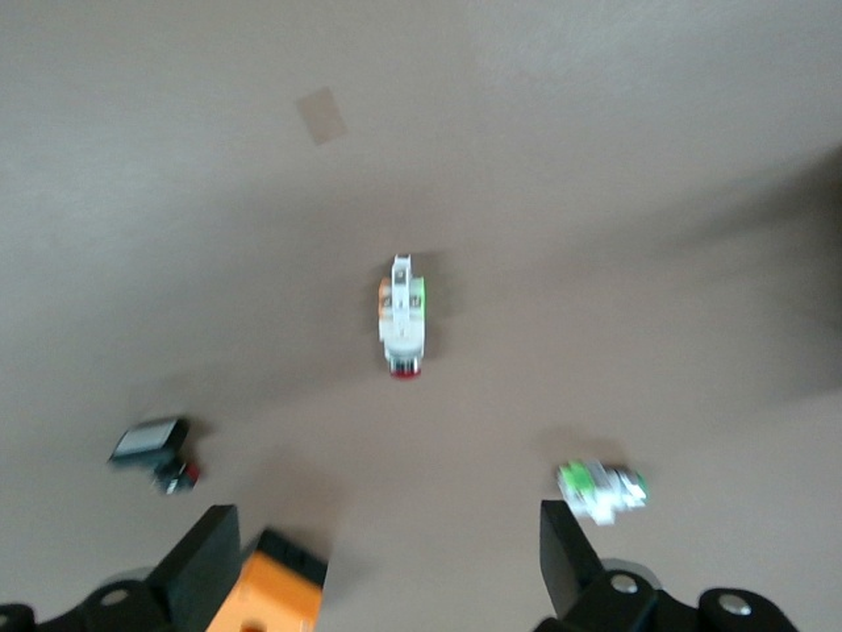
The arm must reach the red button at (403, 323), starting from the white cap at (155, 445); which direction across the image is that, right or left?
Right
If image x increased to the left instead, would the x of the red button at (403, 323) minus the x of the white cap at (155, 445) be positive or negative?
Negative
